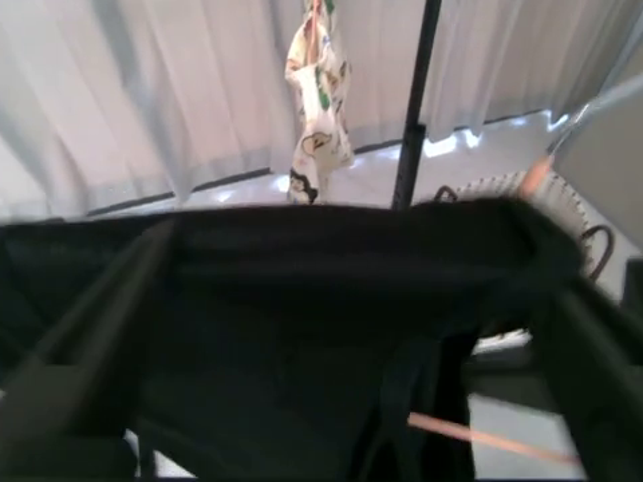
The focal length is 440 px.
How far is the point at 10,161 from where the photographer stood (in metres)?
1.38

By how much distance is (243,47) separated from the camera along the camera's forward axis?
1.36 meters

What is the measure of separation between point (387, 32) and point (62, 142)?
1150 mm

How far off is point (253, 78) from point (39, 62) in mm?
637

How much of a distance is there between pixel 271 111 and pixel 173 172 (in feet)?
1.36

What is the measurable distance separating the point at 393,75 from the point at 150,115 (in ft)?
2.84

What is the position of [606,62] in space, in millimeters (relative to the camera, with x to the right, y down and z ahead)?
(1058, -666, 1656)

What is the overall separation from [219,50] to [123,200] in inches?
26.82

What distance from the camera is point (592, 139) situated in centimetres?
156.2

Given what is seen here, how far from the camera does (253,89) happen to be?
58.91 inches

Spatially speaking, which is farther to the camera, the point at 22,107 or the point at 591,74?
the point at 591,74

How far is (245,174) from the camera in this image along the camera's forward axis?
5.655 feet

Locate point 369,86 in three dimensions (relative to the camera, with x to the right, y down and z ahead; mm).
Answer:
(176, -567, 1608)

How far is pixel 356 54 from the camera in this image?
148.8 cm

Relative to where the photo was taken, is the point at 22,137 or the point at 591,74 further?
the point at 591,74

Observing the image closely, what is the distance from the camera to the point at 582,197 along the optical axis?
5.378 ft

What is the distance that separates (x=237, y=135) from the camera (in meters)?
1.62

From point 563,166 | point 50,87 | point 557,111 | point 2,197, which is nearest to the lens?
point 50,87

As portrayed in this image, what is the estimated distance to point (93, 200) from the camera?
1.60m

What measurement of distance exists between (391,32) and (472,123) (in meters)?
0.56

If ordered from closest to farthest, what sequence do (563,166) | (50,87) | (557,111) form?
(50,87) < (563,166) < (557,111)

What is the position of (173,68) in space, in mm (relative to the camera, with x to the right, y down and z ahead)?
(-464, -542, 1350)

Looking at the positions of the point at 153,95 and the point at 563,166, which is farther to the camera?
the point at 563,166
